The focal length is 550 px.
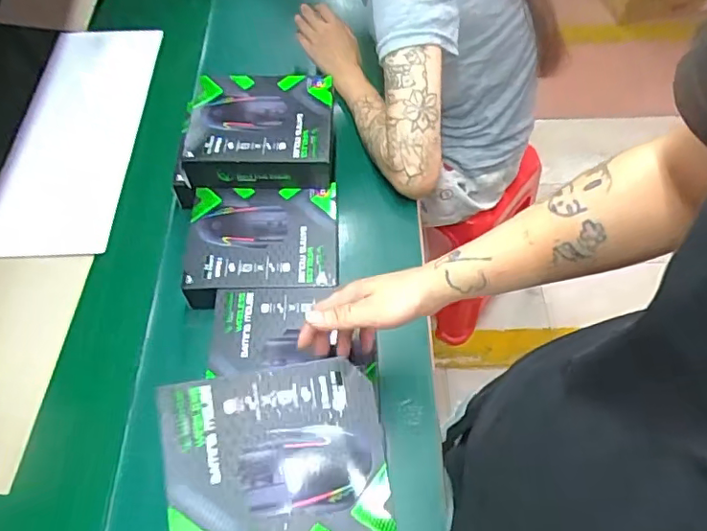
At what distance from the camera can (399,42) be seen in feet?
2.29

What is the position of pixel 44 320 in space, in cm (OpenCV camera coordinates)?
(-38.0, 6.8, 67.6)

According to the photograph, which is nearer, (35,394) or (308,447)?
(308,447)

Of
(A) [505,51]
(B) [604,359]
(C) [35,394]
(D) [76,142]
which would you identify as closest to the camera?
(B) [604,359]

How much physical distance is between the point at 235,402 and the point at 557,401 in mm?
258

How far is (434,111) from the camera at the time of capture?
2.350 feet

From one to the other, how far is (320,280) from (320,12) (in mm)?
446

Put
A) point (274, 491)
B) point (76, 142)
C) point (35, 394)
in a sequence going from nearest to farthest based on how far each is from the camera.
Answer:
point (274, 491)
point (35, 394)
point (76, 142)

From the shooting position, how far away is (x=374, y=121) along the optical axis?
77.1 cm

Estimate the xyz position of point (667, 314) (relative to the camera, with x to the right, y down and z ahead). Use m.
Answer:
(0.147, 0.023, 0.258)

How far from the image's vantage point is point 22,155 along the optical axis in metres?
1.05

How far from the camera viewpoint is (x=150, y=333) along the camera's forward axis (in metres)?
0.65

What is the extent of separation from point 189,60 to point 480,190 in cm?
60.7

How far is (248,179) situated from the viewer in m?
0.69

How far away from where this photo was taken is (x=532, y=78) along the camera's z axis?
90.8 centimetres

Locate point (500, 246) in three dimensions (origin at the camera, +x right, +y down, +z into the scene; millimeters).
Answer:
(125, -16, 468)

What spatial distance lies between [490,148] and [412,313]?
568 mm

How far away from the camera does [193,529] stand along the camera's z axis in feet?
1.46

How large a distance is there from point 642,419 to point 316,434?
0.893 feet

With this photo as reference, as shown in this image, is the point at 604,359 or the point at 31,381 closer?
the point at 604,359

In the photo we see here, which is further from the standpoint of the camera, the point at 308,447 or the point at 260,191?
the point at 260,191

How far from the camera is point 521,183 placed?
1.18m

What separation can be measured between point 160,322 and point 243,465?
0.26 meters
